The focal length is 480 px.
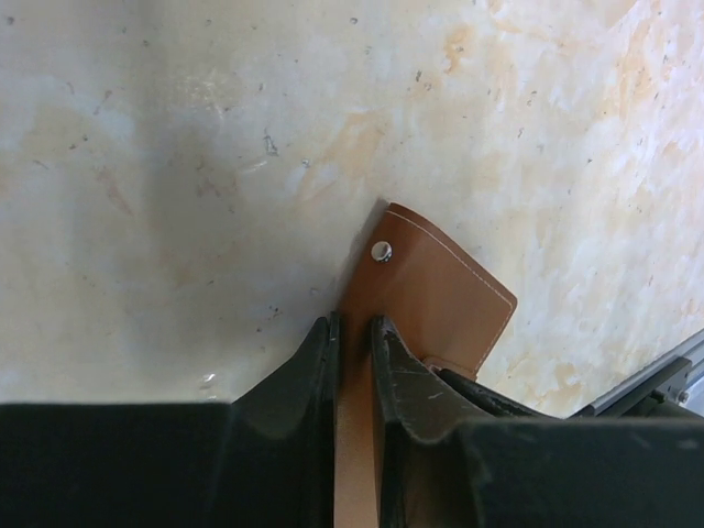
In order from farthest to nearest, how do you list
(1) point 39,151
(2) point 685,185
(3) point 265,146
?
(2) point 685,185 > (3) point 265,146 > (1) point 39,151

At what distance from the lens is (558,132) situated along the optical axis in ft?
0.658

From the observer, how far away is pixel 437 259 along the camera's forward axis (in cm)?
16.3

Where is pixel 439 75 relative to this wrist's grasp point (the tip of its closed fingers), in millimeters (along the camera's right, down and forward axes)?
(27, -79, 0)

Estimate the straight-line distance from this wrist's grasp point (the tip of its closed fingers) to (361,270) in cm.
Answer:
1.8

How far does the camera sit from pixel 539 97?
18.5cm

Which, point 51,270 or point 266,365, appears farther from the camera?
point 266,365

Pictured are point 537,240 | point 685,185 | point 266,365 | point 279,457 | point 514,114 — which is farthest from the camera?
point 685,185

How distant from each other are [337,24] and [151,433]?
0.117m

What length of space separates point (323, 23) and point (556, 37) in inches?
4.20

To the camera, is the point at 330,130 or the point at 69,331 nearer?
the point at 69,331

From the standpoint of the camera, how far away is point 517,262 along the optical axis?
0.213m

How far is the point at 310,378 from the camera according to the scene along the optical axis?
92 millimetres

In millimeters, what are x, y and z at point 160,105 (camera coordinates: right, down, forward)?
(-42, -35, 103)

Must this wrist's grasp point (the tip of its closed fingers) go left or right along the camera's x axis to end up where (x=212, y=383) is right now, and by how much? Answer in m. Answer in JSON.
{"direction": "left", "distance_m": 0.040}

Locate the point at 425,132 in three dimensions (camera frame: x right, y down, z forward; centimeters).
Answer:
(2.4, -4.3, 15.4)

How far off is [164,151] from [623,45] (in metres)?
0.207

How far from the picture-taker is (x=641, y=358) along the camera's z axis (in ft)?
1.234

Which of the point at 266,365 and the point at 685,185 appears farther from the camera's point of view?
the point at 685,185

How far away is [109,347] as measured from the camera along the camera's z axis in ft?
0.370

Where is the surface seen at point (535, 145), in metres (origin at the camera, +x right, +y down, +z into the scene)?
(0.075, -0.048, 0.194)

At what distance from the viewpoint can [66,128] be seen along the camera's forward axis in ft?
0.308

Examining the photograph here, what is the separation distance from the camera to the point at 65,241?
0.328 ft

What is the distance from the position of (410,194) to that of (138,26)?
0.092 meters

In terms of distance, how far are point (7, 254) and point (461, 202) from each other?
138 millimetres

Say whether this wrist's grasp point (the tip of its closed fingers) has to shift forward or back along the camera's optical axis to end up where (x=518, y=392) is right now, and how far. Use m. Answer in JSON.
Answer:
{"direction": "forward", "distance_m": 0.108}

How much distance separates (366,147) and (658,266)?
0.943ft
